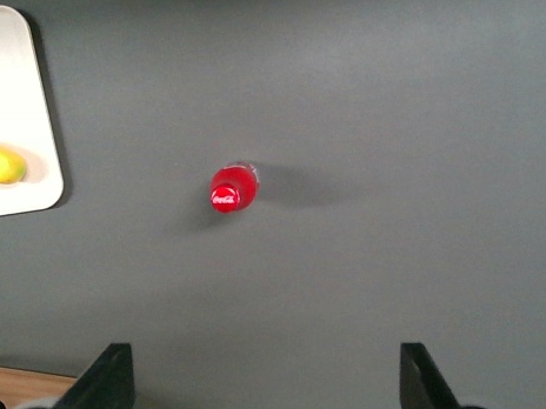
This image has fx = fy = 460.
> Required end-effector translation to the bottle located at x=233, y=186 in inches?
Left: 2.0 inches; up: 0.8 inches; forward: 12.9 inches.
